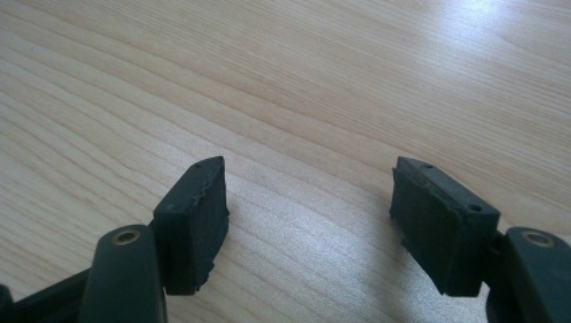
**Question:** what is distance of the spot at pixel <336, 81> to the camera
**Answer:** ~14.1 centimetres

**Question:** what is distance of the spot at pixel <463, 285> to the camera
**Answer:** ~6.7 centimetres

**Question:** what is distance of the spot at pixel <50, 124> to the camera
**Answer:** ~12.9 centimetres

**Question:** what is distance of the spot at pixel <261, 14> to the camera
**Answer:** ~16.8 centimetres

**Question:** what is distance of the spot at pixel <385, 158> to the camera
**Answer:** ~11.9 centimetres

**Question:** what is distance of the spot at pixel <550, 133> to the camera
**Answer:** ~12.4 centimetres

